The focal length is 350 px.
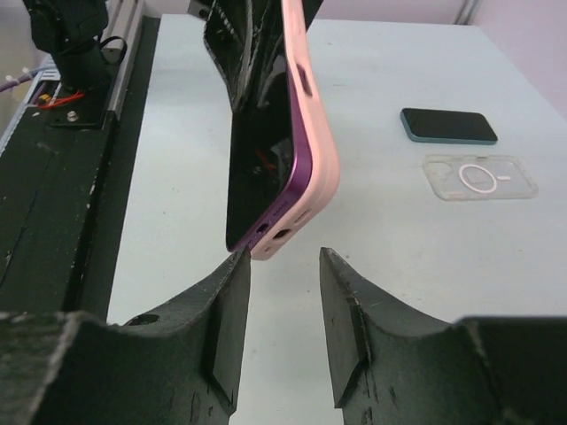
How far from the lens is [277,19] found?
0.168 m

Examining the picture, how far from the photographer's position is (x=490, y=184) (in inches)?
18.95

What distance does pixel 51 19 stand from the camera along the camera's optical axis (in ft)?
1.345

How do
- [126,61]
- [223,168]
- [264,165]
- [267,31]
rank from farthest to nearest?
[126,61] > [223,168] > [267,31] > [264,165]

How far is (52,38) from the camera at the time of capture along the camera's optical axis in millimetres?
424

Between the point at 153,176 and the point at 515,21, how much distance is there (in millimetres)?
764

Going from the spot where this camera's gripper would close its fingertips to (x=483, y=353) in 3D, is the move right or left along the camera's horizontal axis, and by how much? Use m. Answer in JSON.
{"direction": "right", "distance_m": 0.020}

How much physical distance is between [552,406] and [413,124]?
552mm

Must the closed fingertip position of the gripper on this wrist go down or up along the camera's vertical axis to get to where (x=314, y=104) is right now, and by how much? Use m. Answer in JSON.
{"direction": "up", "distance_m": 0.059}

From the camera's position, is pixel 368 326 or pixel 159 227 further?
pixel 159 227

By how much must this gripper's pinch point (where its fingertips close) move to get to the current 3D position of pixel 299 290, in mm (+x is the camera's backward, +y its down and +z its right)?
(-209, 62, 14)

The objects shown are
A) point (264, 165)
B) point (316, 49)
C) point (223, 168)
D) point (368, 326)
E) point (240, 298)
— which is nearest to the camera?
point (368, 326)

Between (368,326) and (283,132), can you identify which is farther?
(283,132)

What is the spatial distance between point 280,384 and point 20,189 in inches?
14.27

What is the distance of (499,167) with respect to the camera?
1.653 feet

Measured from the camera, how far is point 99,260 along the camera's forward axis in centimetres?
36.6

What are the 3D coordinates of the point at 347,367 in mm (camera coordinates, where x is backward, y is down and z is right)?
(-81, 36, 14)

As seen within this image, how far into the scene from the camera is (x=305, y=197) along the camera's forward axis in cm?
12.3

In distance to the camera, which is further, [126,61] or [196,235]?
[126,61]

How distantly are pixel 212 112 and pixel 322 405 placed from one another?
415 millimetres

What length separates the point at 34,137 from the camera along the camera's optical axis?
447 millimetres

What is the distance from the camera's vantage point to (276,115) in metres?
0.146

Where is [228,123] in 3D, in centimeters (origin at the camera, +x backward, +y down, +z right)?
(-50.7, -13.3, -8.7)

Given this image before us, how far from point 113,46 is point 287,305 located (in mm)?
534

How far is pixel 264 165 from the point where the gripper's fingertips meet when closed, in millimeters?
39

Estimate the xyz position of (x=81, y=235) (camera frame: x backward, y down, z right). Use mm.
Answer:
(-370, 23, -222)

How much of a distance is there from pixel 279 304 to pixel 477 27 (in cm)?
81.7
